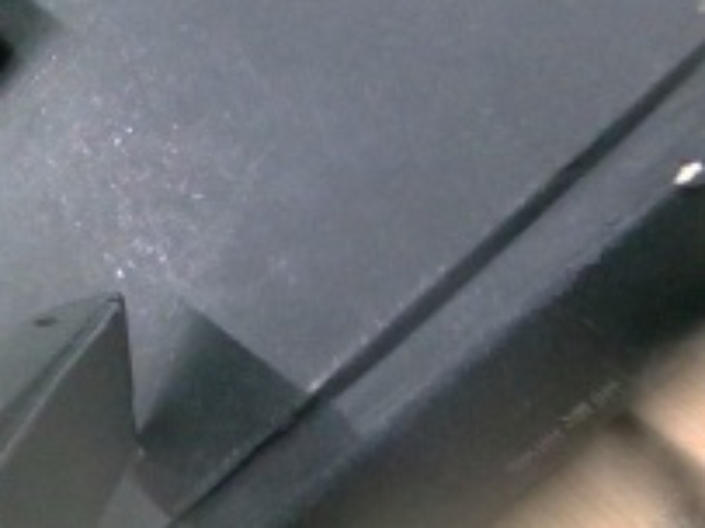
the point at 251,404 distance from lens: 9.2 centimetres
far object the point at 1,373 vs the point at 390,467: the point at 390,467
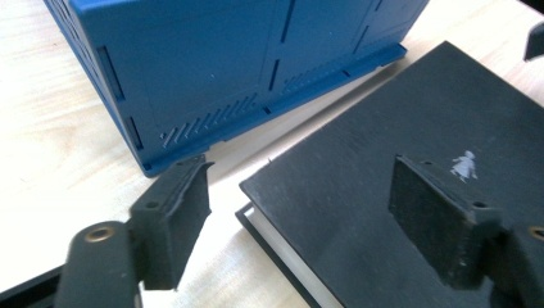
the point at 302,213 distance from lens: 12.0 centimetres
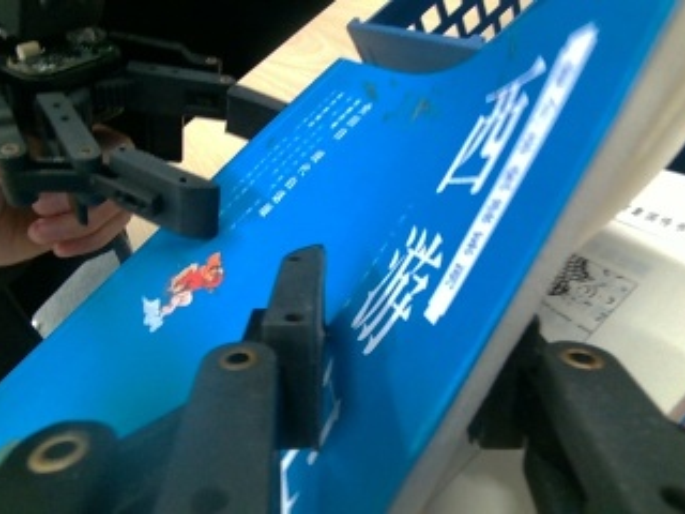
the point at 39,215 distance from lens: 23.6 centimetres
